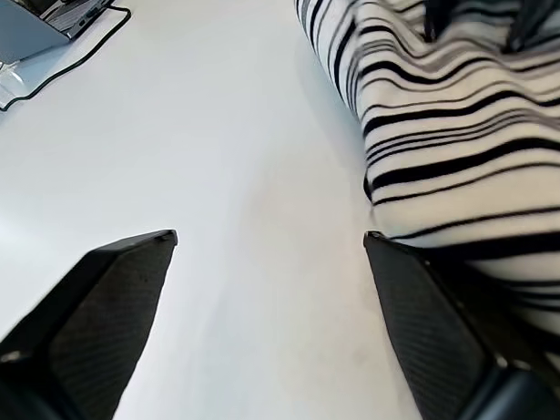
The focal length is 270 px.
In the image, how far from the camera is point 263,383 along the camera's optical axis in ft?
0.306

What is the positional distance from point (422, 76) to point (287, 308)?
0.101 metres

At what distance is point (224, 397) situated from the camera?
3.77 inches

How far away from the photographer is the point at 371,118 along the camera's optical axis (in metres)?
0.101

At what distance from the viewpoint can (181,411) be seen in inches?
3.91

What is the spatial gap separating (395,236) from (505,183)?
1.26 inches

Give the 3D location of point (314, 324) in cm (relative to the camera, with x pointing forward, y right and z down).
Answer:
(9.9, 1.3, 4.2)

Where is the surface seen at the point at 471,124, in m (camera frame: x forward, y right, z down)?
(0.090, 0.061, -0.027)

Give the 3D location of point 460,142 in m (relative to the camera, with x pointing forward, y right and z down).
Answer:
(0.086, 0.055, -0.021)

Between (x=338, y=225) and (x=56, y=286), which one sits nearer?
(x=56, y=286)

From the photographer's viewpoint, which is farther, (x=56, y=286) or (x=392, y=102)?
(x=392, y=102)

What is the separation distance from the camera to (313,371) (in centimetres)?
9.0

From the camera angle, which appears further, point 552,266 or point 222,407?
point 222,407

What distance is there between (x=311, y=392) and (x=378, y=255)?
0.050 metres

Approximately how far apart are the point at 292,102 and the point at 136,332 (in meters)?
0.137

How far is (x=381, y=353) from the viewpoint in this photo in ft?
0.284

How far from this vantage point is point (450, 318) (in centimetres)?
5.4

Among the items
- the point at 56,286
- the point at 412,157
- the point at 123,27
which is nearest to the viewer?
the point at 56,286

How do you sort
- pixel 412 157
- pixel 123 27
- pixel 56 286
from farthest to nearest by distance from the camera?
pixel 123 27 > pixel 412 157 > pixel 56 286

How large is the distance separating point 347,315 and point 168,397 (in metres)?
0.076

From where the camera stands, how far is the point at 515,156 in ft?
0.258

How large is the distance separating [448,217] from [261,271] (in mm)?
72

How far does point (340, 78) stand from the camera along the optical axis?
0.128 m
